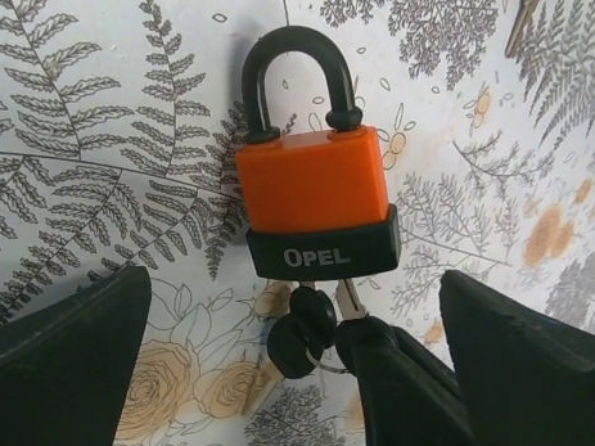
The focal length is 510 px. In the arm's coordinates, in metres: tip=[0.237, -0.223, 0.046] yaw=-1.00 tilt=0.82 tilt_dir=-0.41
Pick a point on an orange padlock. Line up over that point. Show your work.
Orange padlock: pixel (312, 180)
Where the gripper would land: (273, 270)
Gap right in the picture ~ 0.008 m
Gap up in the picture ~ 0.029 m
Picture right, in the arm's axes = (cos(yaw), sin(yaw)) = (cos(-1.00), sin(-1.00)) = (0.540, -0.841)
Picture up, in the arm's axes = (-sin(yaw), cos(yaw)) = (0.841, 0.540)
Move = gap right * picture right + gap up * picture up = 0.008 * (0.540, -0.841) + 0.029 * (0.841, 0.540) = (0.029, 0.009) m
Target = tip + move = (0.237, -0.223) + (0.029, 0.009) = (0.266, -0.214) m
Distance to move = sqrt(0.029**2 + 0.009**2) = 0.030 m
Lined up already (within 0.02 m)? 0.030 >= 0.02, so no
